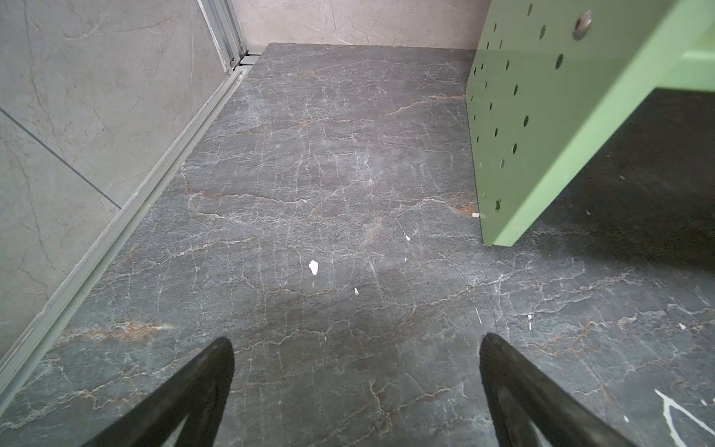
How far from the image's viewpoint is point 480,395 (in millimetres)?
131

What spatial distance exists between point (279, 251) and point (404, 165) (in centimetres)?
12.7

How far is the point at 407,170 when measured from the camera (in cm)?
22.3

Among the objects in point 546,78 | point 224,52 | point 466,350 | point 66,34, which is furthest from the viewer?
point 224,52

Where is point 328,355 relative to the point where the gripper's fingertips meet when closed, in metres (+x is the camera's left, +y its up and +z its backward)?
(0.016, -0.025, -0.048)

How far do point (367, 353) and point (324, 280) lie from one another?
0.165 feet

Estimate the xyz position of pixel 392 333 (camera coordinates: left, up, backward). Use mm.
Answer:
(-21, -67, -149)

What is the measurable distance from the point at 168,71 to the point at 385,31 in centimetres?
29.2

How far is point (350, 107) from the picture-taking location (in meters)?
0.281

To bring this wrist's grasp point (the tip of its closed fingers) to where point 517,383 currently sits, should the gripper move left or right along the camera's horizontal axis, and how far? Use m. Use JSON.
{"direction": "right", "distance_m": 0.048}

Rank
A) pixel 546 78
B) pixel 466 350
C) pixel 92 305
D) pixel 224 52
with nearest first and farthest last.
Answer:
pixel 546 78, pixel 466 350, pixel 92 305, pixel 224 52

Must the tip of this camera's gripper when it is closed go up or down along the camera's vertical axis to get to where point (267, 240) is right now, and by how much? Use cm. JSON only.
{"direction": "up", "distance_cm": 3.2}

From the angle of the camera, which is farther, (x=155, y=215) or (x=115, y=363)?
(x=155, y=215)

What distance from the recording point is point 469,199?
0.664 feet

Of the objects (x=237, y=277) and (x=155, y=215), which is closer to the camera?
(x=237, y=277)

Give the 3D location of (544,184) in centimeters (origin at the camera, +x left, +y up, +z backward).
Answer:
(-8.9, 1.3, -11.9)

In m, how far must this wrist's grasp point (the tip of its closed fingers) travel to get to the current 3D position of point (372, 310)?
0.063

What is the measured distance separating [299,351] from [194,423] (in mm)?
69

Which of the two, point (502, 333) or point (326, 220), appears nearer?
point (502, 333)

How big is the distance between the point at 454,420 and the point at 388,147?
0.195 metres

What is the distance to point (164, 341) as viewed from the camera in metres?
0.151

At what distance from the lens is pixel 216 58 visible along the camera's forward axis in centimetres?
36.4

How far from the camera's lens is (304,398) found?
133 mm

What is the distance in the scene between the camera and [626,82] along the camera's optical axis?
0.080 m

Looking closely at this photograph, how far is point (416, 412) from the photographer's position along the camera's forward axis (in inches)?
5.03

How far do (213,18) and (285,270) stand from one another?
1.247ft

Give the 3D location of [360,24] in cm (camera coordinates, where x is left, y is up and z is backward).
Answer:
(-0.5, 25.9, -36.4)
